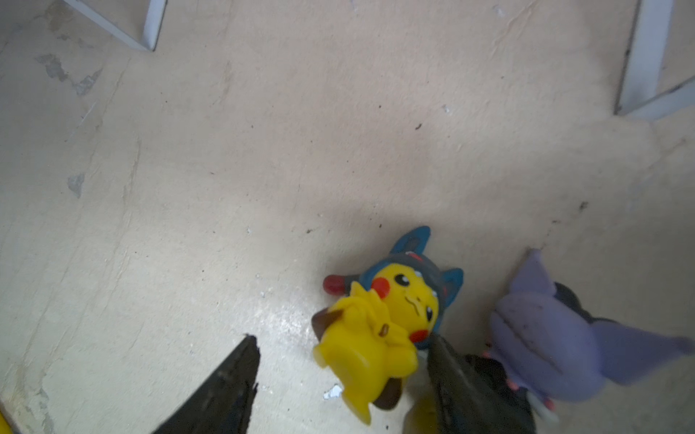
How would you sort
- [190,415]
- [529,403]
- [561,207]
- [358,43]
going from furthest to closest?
[358,43] → [561,207] → [529,403] → [190,415]

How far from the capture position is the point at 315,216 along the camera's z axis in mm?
139

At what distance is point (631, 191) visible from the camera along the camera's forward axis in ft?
0.360

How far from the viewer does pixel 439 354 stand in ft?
0.275

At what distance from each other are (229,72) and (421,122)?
0.408ft

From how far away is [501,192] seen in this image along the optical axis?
121 mm

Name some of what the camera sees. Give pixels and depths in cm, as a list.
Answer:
- lilac eared toy (545, 339): 8.4 cm
- yellow blue-hooded toy (379, 330): 8.6 cm

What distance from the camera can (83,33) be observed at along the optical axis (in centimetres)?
18.6

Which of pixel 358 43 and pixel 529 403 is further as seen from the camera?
pixel 358 43

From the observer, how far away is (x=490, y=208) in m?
0.121

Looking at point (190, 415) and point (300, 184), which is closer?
point (190, 415)

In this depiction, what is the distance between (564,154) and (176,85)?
0.231 metres

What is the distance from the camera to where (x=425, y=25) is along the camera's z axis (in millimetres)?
133

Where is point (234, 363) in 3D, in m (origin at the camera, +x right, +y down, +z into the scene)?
(-0.034, 0.044, 0.077)

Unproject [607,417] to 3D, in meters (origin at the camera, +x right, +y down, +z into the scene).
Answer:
(0.116, 0.083, 0.107)

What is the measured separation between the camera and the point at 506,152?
0.397 ft

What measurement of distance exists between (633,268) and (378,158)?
12.4 cm

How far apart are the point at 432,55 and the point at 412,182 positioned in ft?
0.215
